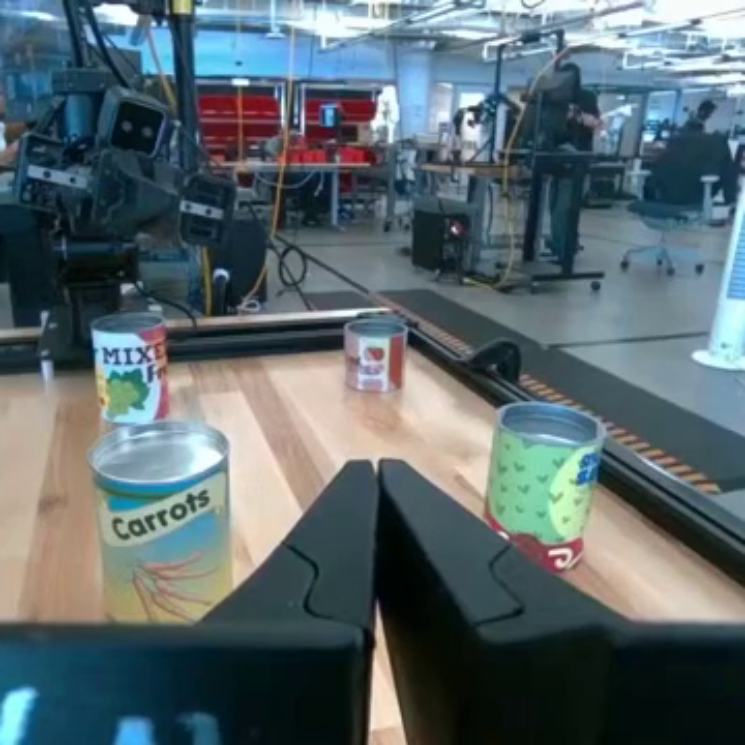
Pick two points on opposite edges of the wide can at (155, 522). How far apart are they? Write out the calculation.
Actual size ≈ 5.9 cm
Edge pixels: (99, 524), (228, 521)
Size in pixels = sqrt((228 - 99)^2 + (524 - 521)^2) = 129 px
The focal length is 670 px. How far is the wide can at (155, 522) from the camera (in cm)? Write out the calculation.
Depth = focal length * actual size / size in pixels = 670 * 5.9 / 129 = 30.6 cm
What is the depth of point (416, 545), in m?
0.079
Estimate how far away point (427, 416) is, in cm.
62.4
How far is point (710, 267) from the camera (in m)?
5.490
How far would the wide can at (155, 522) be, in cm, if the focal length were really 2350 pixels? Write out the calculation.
Depth = focal length * actual size / size in pixels = 2350 * 5.9 / 129 = 107.5 cm
